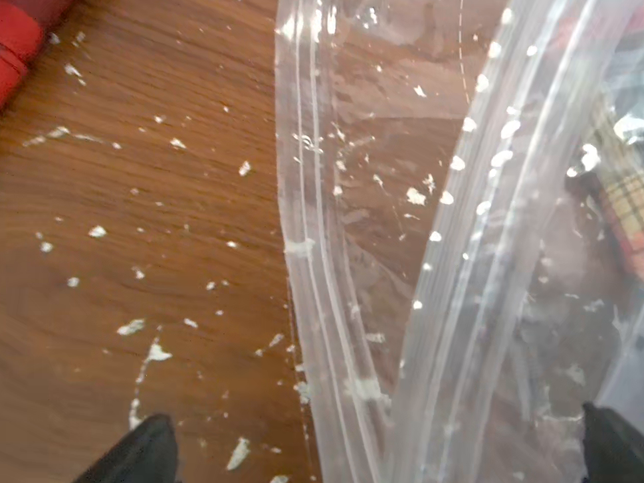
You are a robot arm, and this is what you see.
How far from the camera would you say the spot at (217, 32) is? 232 millimetres
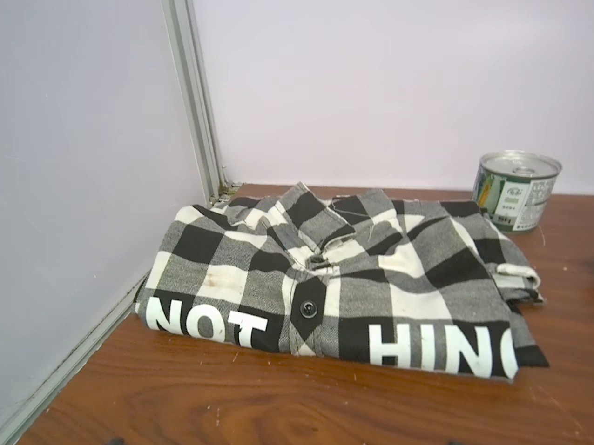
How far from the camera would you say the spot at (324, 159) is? 561 millimetres
